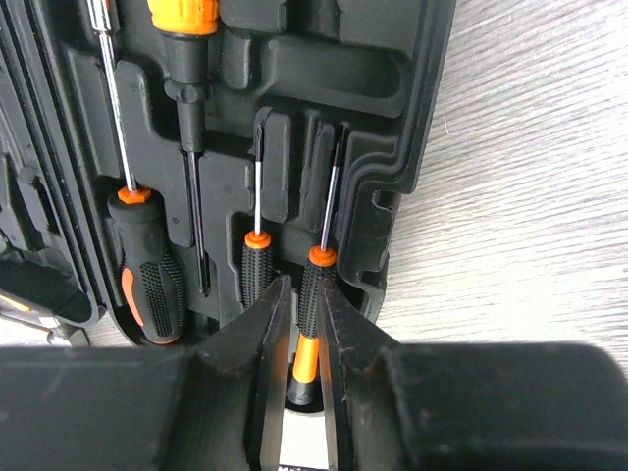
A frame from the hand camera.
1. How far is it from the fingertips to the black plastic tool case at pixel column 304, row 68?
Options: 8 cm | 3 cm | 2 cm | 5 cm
8 cm
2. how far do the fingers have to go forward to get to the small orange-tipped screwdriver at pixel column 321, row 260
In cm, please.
1 cm.
